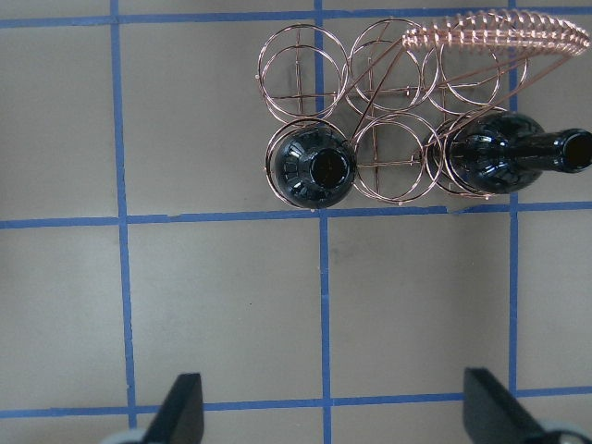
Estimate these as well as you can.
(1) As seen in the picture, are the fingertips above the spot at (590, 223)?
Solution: no
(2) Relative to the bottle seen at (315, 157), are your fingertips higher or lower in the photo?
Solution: lower
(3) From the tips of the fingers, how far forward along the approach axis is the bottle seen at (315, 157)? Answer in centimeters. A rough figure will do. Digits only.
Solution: 12
